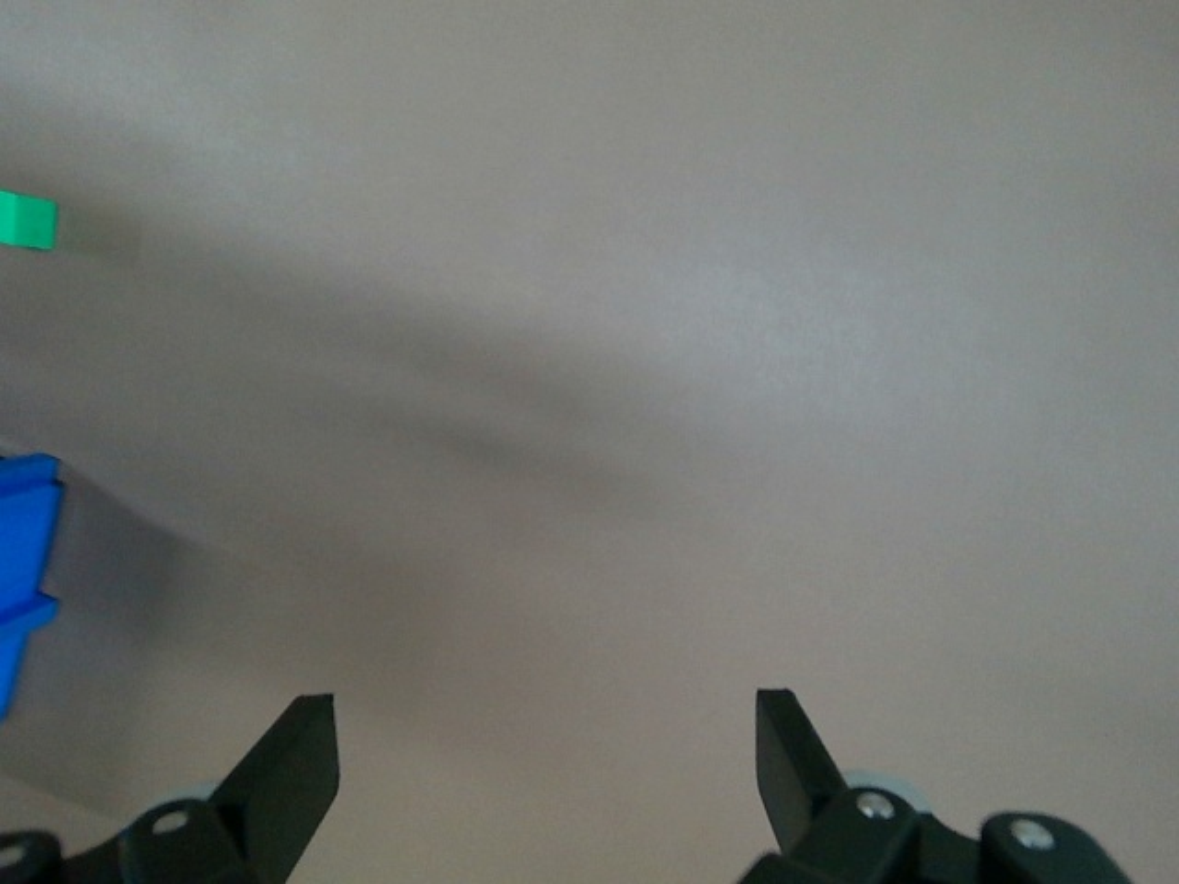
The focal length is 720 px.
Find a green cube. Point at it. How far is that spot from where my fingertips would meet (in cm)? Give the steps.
Where the fingertips would meet: at (547, 704), depth ≈ 16.4 cm
Green cube: at (28, 221), depth ≈ 51.5 cm
Ahead = object depth - fingertip depth = 51.5 - 16.4 = 35.1 cm
Right of the fingertips ≈ -40.2 cm
Down from the fingertips ≈ -22.3 cm
Straight-line distance = √(ahead² + right² + down²) = √(35.1² + (-40.2)² + (-22.3)²) = 57.8 cm
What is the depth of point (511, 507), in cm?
53.5
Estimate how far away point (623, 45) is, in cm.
47.8
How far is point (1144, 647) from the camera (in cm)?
50.4
